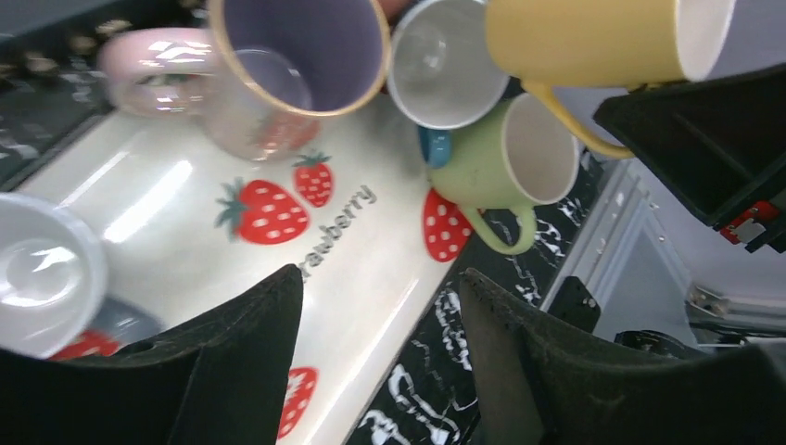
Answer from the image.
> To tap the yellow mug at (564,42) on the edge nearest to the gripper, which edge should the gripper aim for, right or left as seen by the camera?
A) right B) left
B) left
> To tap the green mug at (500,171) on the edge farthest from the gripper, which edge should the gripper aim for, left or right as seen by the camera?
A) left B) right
B) right
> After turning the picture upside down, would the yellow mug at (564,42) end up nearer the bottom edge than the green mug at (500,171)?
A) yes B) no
A) yes
